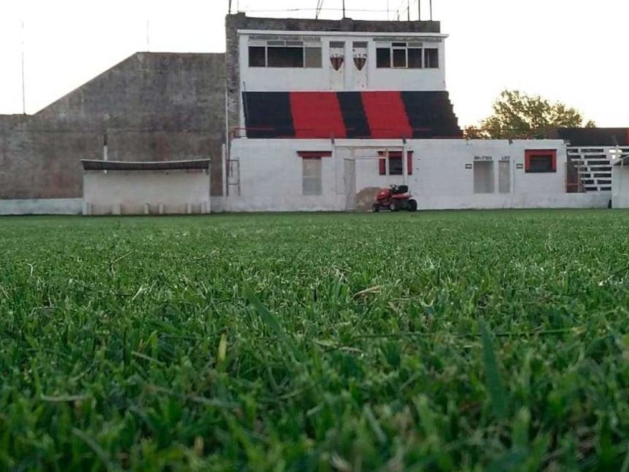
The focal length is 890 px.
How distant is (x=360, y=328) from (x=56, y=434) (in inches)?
32.8

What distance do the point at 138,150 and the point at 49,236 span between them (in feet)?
84.5

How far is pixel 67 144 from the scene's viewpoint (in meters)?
33.3

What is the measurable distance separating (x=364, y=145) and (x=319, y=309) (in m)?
26.1

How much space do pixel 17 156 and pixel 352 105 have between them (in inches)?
482

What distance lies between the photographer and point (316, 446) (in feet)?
3.04

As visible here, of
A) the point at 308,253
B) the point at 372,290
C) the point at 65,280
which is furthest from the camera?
the point at 308,253

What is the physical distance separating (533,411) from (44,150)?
33.8 m

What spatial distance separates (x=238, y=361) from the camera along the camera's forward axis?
1.46 metres

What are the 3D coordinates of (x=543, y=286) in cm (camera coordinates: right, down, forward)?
(63, 14, 241)

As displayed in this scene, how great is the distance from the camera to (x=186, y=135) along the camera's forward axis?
1361 inches

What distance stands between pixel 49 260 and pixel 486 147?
82.1 ft

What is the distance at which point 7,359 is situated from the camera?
158cm

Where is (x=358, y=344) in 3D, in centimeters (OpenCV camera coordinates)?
(8, 19, 157)

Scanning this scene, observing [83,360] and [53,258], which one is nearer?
[83,360]

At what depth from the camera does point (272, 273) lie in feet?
11.1

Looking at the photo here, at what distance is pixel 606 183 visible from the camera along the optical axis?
30.7m

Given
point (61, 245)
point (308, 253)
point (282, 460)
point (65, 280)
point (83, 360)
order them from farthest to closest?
point (61, 245) → point (308, 253) → point (65, 280) → point (83, 360) → point (282, 460)

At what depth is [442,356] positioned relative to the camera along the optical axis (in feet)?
4.34

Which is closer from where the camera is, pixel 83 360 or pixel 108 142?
pixel 83 360

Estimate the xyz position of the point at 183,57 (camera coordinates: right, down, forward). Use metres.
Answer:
(-5.09, -6.98, 34.99)

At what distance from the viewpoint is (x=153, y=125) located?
3440cm

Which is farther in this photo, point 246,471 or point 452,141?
point 452,141
